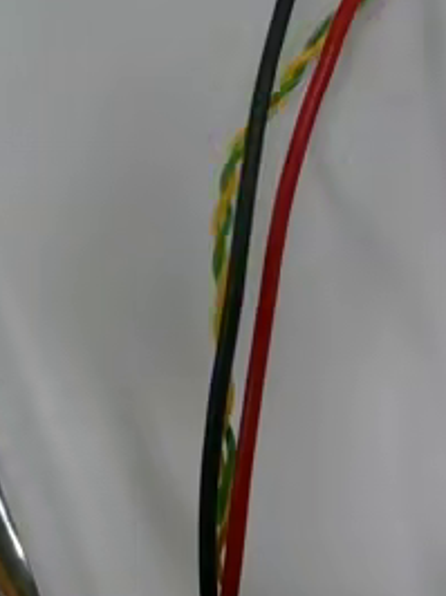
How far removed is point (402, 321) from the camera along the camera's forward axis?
12.4 centimetres

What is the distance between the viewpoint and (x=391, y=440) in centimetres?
13.2

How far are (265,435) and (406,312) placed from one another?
0.094ft

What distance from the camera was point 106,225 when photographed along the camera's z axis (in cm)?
12.3

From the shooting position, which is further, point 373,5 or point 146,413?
point 146,413

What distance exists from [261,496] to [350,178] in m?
0.05

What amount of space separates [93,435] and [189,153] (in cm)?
4.7

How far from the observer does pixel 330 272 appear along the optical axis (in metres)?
0.12

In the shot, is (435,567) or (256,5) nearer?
(256,5)

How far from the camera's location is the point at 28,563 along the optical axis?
14.9 centimetres

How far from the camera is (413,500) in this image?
13.6 cm

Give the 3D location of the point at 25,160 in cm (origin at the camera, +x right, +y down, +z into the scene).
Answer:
(-2.7, -1.9, 12.1)

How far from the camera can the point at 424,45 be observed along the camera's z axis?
109 mm

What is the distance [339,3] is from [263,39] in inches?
0.42

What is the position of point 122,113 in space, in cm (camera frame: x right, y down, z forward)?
(-1.3, -2.5, 11.7)

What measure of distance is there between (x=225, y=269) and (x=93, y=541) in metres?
0.05

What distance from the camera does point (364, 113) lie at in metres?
0.11

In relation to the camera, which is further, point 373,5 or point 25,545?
point 25,545

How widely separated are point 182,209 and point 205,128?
12mm

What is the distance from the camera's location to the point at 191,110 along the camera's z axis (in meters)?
0.12

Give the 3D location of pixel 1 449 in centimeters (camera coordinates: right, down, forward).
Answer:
(-3.5, 2.3, 14.1)
